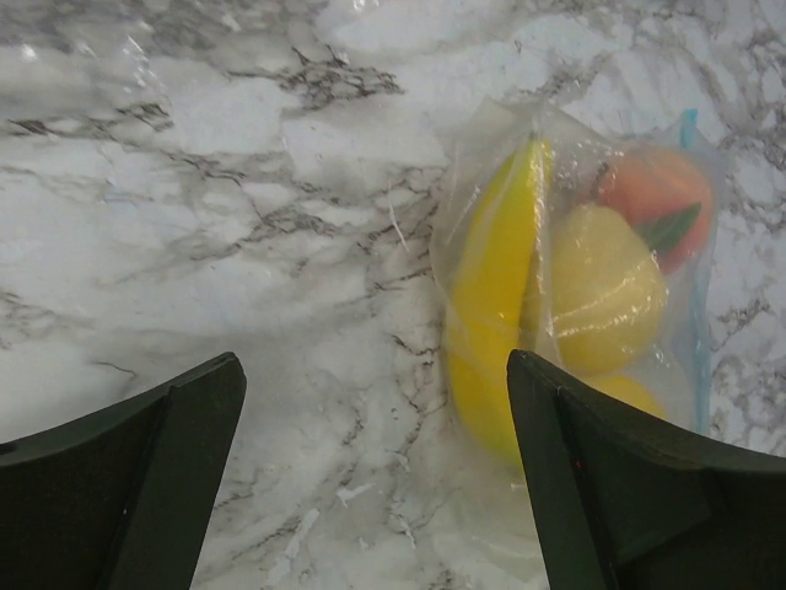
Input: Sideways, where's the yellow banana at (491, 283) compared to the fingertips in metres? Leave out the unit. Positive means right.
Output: 0.052
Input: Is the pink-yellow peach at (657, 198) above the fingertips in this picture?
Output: yes
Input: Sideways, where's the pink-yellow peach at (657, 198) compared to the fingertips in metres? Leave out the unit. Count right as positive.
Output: 0.150
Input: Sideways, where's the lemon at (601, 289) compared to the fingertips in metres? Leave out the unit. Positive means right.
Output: 0.105
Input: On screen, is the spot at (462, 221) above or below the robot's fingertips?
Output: above
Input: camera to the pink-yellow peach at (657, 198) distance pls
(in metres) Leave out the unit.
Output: 0.261
